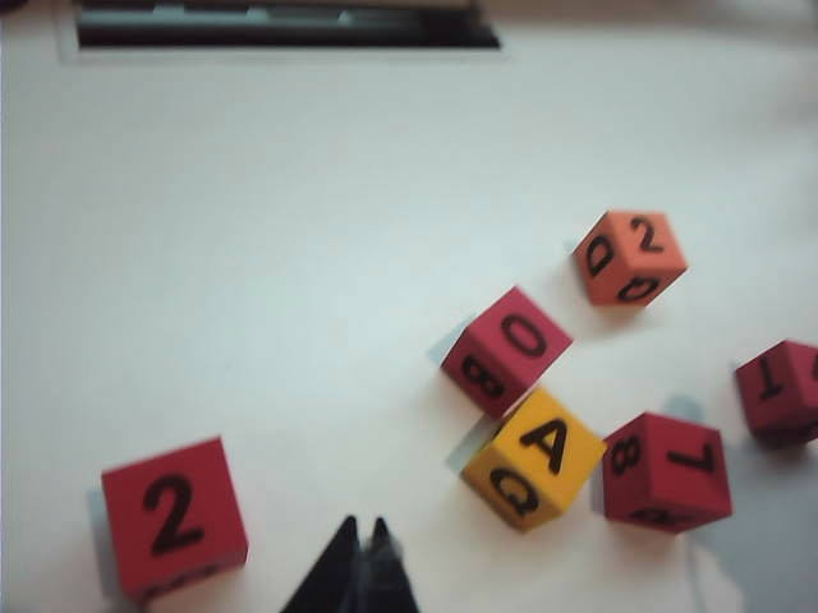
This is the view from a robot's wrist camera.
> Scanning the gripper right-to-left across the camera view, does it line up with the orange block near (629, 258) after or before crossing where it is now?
before
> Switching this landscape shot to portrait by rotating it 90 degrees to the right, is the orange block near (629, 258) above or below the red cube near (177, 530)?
below
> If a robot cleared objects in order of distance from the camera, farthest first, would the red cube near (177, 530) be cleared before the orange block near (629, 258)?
no
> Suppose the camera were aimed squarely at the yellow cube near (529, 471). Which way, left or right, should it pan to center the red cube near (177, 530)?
left
